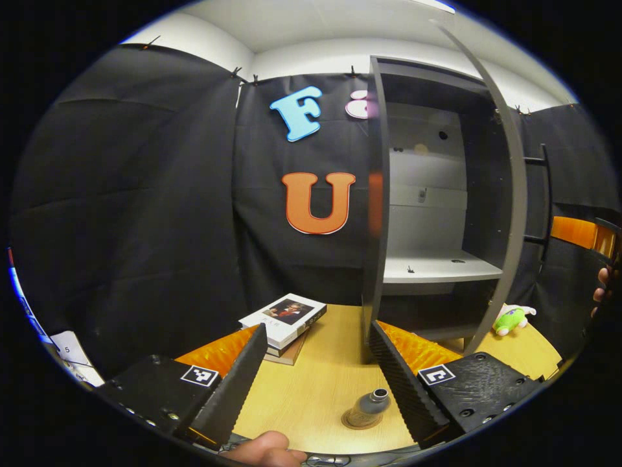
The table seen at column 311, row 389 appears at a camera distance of 36 cm.
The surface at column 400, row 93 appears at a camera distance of 45 cm.
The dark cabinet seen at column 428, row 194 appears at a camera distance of 58 cm.
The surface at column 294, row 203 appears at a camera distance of 85 cm.
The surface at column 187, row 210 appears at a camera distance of 68 cm.
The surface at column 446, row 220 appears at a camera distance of 58 cm.
